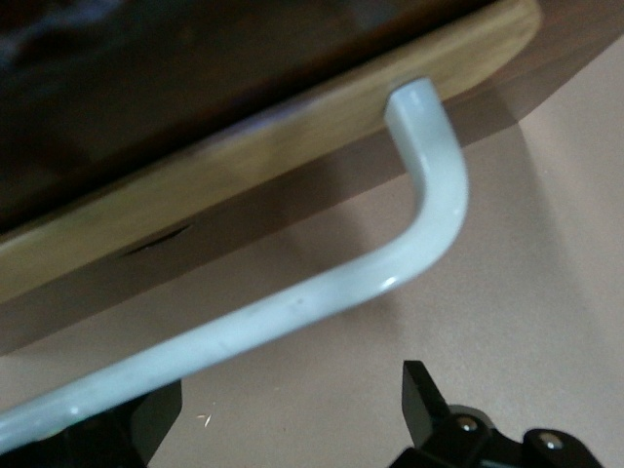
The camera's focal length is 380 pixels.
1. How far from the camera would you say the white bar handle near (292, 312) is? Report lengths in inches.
2.8 inches
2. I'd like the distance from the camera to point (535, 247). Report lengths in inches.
8.1 inches
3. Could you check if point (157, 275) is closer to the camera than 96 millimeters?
no
